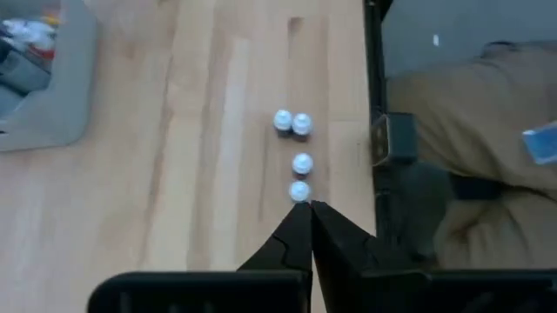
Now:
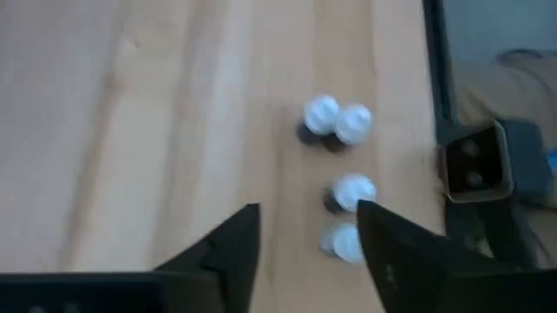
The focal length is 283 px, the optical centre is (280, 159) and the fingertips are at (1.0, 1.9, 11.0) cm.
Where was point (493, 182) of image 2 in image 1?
[385, 153]
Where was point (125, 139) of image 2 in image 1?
[176, 144]
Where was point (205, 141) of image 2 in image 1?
[221, 142]
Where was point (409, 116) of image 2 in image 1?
[352, 114]
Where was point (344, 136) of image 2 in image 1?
[298, 132]
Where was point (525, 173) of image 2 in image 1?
[400, 147]
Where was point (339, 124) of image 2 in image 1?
[293, 125]
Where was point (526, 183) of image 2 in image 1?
[400, 152]
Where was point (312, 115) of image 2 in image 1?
[277, 121]
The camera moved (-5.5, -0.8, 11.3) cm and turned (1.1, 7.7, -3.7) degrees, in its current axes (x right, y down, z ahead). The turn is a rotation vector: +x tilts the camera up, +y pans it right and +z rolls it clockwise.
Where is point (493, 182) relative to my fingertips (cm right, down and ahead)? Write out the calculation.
Match in image 1: (385, 153)
Lens distortion: small
With the camera's turn undone = (385, 153) rotated by (-1.1, -7.7, 3.7) degrees = (344, 164)
Shift in x = 344 − 493 = -149 px
Pixels from centre = 344 − 280 = 64 px
Depth = (focal length × move right − pixels from centre × move ahead) / shift = (283 × (-5.5) − 64 × 11.3) / (-149) = (-1556.5 − 723.2) / (-149) = -2279.7 / (-149) = 15.3 cm
Right of the camera ≈ 11.7 cm
Down from the camera ≈ 1.2 cm
From the fingertips = (right, down, depth) − fingertips = (11.7, 1.2, 15.3) − (1.0, 1.9, 11.0) = (10.7, -0.7, 4.3) cm
Between the fingers? no
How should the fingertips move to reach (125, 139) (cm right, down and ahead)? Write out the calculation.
Match in image 1: (176, 144)
Lens distortion: small
With the camera's turn undone = (176, 144) rotated by (-1.1, -7.7, 3.7) degrees = (132, 140)
Shift in x = 132 − 125 = 7 px, too small to triangulate
Depth by eye ≈ 17.5 cm
Right of the camera = (x − centre x) × depth / focal length = (125 − 280) × 17.5 / 283 = -9.6 cm
Down from the camera = (y − centre y) × depth / focal length = (139 − 159) × 17.5 / 283 = -1.2 cm
From the fingertips = (right, down, depth) − fingertips = (-9.6, -1.2, 17.5) − (1.0, 1.9, 11.0) = (-10.6, -3.1, 6.5) cm
Between the fingers? no
